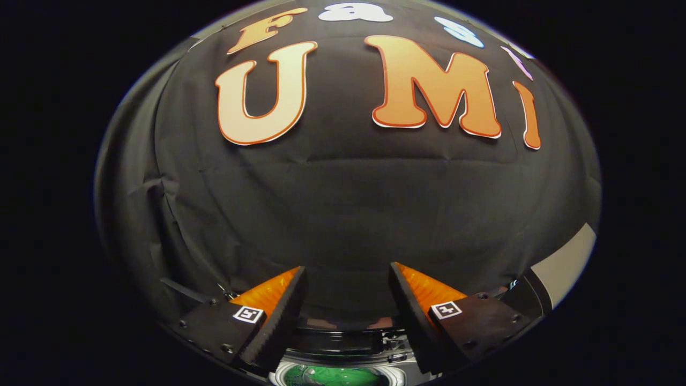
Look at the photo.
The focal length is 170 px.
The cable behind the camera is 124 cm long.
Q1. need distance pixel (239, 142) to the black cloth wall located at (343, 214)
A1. Around 0.327 m.

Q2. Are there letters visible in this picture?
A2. Yes, there are several large letters on the dark cloth.

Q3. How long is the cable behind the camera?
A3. 124 cm.

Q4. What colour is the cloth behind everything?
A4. The cloth is black.

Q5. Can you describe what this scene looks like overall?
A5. A wide fisheye view shows a dark, wrinkled cloth with large cut-out letters on it, in orange, pale blue and purple tones. Two gripper fingers with orange parts and small black-and-white markers reach in from the bottom, and something green shows at the lower edge.

